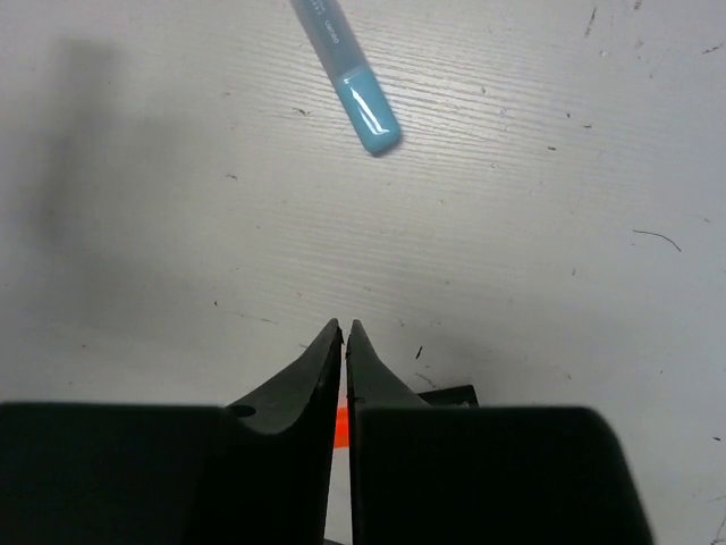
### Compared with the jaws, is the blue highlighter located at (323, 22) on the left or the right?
left

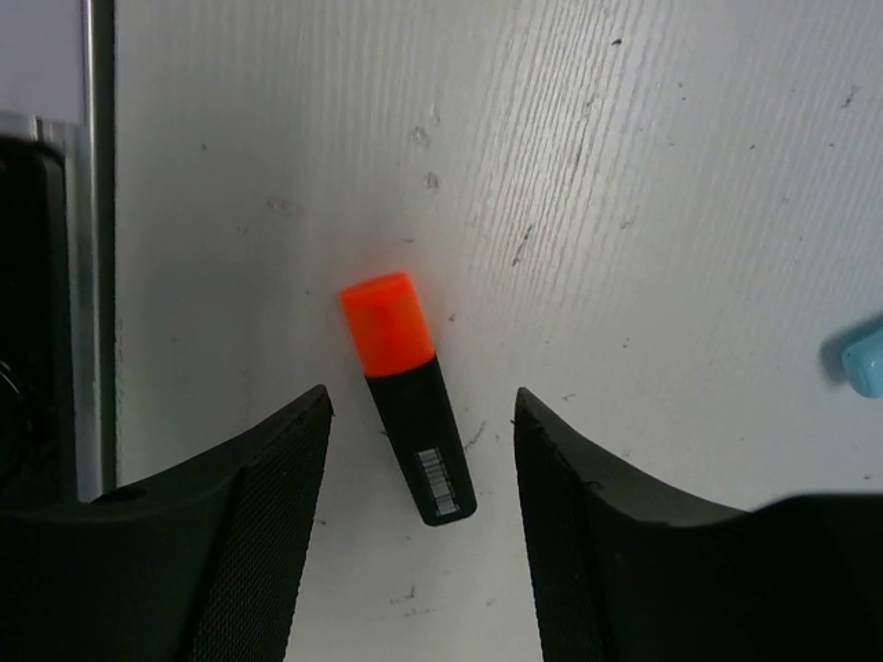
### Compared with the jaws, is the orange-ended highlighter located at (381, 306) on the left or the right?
left

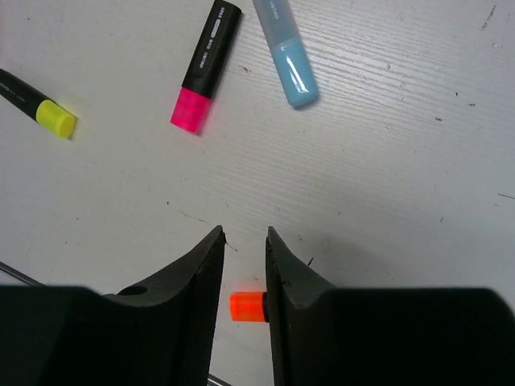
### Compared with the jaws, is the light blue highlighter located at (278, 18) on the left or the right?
right

